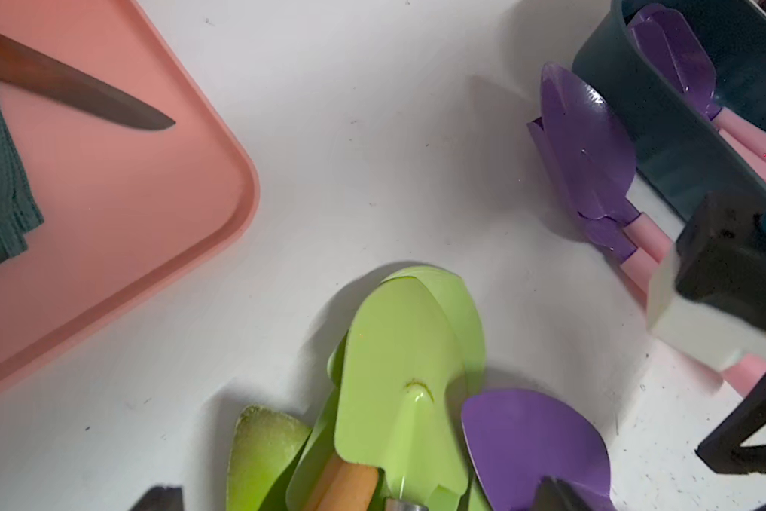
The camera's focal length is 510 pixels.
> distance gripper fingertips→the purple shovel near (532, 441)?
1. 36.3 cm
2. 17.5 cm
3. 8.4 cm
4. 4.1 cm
2
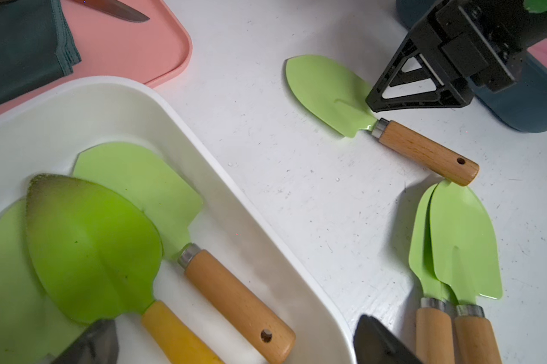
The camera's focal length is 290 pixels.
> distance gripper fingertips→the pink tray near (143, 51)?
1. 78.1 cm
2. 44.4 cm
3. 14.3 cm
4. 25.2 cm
4
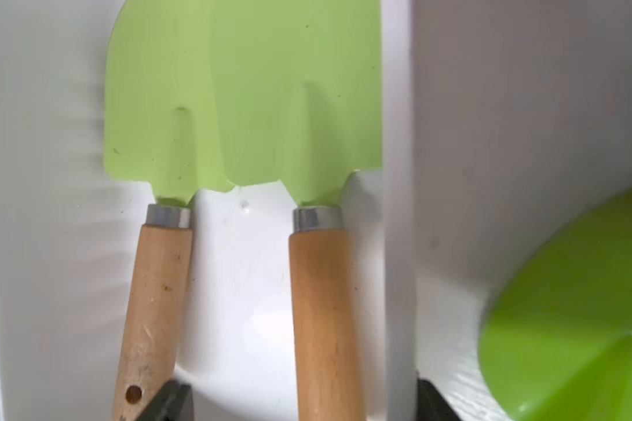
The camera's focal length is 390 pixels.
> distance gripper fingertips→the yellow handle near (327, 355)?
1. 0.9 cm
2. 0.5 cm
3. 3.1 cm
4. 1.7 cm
3
